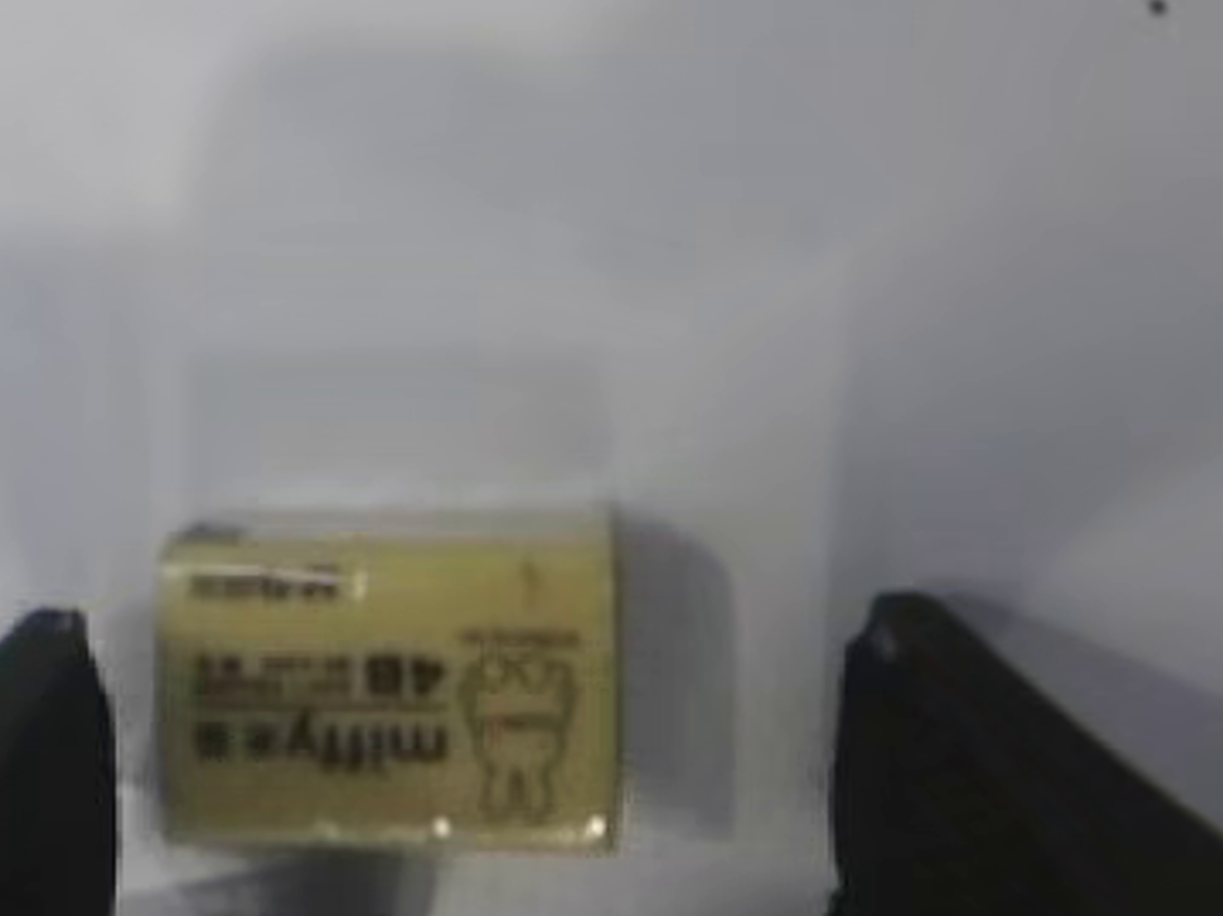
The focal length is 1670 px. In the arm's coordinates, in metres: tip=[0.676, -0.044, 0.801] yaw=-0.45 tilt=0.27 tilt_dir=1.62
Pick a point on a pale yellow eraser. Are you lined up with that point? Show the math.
Pale yellow eraser: at (383, 682)
Spot straight below the gripper: (469, 653)
Gap right in the image: about -0.005 m
Gap up in the image: about 0.001 m
Image right, in the arm's axes = (cos(yaw), sin(yaw)) = (cos(-0.45), sin(-0.45)) = (0.900, -0.435)
Image up, in the arm's axes = (-sin(yaw), cos(yaw)) = (0.435, 0.900)
Move = gap right * image right + gap up * image up = -0.005 * (0.900, -0.435) + 0.001 * (0.435, 0.900) = (-0.004, 0.003) m
Goal = tip + move = (0.676, -0.044) + (-0.004, 0.003) = (0.672, -0.041) m
Length of the move = sqrt((-0.004)^2 + 0.003^2) = 0.005 m
Lined up (within 0.02 m)? 0.005 < 0.02, so yes
